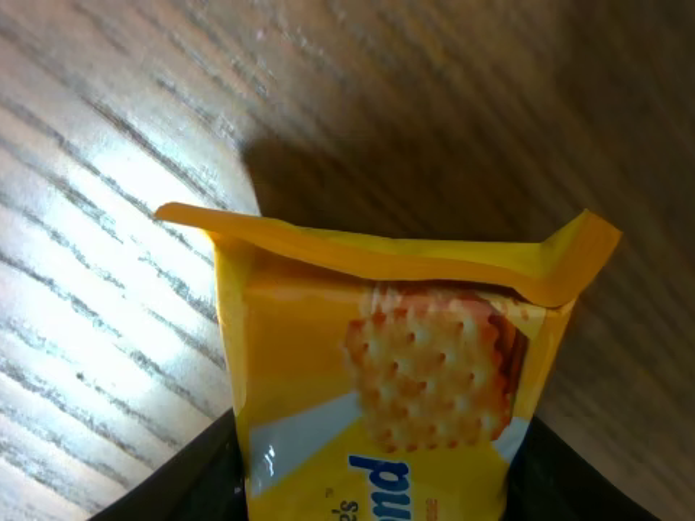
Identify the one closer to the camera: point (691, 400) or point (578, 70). point (578, 70)
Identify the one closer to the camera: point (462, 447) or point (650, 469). point (462, 447)
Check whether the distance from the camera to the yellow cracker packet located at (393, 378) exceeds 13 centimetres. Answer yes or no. no
